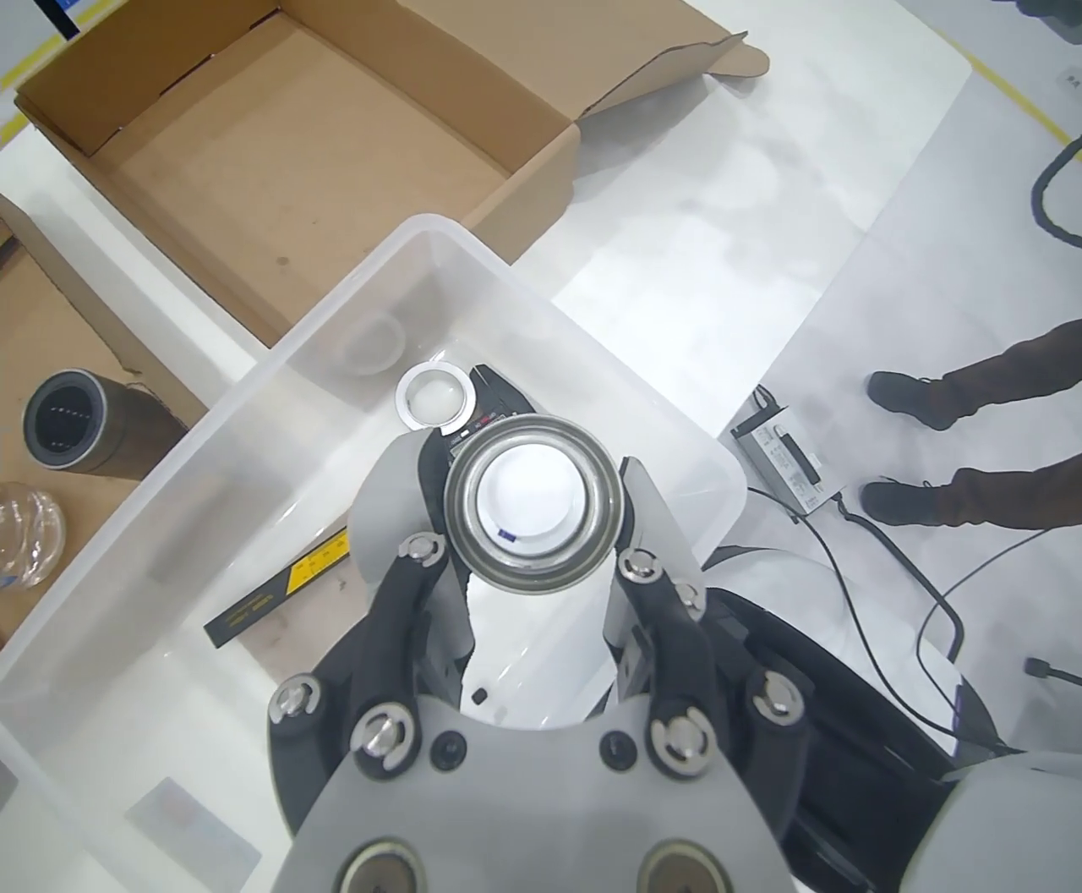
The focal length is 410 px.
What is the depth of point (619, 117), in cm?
31.3
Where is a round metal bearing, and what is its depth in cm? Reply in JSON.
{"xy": [583, 551], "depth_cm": 10.8}
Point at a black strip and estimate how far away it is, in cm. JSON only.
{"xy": [279, 591], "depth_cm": 23.5}
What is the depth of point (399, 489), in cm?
11.0
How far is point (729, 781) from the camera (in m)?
0.055
